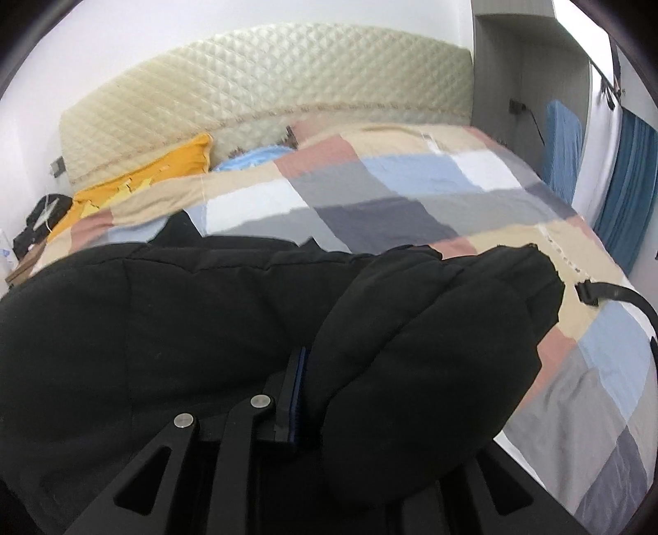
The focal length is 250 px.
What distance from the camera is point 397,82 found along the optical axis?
0.674 metres

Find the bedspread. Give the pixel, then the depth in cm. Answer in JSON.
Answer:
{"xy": [411, 185], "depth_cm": 47.9}

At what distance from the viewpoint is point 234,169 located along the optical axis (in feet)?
2.006

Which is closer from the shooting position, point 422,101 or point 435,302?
point 435,302

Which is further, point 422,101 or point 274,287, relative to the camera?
point 422,101

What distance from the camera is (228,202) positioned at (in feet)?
1.524

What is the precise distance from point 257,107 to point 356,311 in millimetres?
885

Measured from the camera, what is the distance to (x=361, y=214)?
40.4 cm

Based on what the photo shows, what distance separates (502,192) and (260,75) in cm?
81.6

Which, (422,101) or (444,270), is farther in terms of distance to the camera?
(422,101)

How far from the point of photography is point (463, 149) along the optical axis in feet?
1.884

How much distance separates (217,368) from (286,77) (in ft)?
2.993

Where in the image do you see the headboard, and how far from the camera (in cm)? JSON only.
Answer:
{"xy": [267, 78], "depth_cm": 61.2}

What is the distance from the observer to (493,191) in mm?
492

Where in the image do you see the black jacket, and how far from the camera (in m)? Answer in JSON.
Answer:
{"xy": [173, 329], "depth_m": 0.093}

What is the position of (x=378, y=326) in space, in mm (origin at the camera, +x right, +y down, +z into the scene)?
(15, 11, 72)

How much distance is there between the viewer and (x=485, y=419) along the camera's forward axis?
0.154ft

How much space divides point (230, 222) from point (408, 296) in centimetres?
40.2

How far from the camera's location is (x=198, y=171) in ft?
1.992

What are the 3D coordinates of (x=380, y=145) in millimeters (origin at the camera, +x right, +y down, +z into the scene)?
(138, -357, 551)
